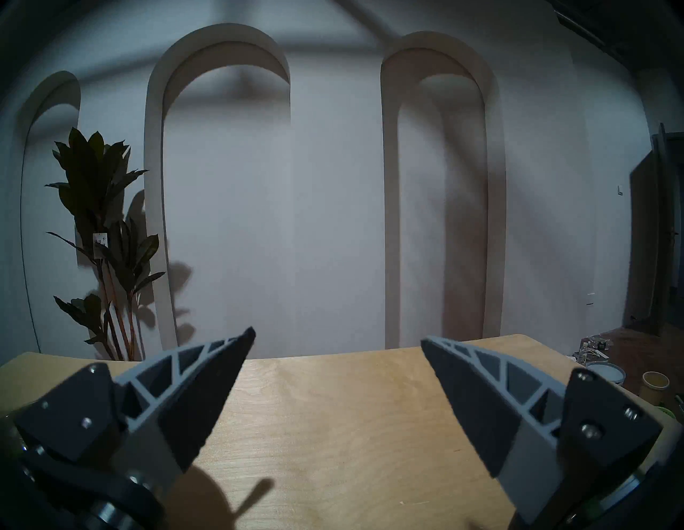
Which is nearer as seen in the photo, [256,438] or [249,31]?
[256,438]

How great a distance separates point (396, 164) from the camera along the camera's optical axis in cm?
160.8

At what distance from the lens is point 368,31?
1.31 metres

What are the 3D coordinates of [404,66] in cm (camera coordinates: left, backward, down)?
(-43.1, -154.1, -129.9)

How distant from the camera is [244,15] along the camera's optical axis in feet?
3.96

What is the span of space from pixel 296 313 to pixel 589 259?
2162mm

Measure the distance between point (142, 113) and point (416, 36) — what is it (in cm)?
166.6

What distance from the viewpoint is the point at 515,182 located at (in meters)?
1.50

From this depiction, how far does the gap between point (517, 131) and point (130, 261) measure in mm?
2390

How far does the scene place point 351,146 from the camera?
4.505 feet

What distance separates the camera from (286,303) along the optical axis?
1620 mm

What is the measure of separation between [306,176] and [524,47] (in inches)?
72.81

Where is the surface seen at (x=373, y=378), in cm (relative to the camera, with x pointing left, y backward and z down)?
(-5.7, -41.6, 18.5)

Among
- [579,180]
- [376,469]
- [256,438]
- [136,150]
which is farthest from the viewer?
[579,180]

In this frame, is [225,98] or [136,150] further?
[225,98]

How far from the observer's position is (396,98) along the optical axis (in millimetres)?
1560

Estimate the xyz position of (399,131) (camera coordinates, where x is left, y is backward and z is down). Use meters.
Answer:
(-0.390, -1.587, -0.850)

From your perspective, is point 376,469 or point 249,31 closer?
point 376,469

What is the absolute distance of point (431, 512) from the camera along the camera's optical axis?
18.9 cm

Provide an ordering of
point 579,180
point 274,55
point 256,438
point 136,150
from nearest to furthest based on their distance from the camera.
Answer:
point 256,438
point 136,150
point 274,55
point 579,180

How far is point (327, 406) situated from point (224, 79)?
1.82 meters

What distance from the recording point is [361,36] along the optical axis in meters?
1.31

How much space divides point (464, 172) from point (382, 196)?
68.7 cm
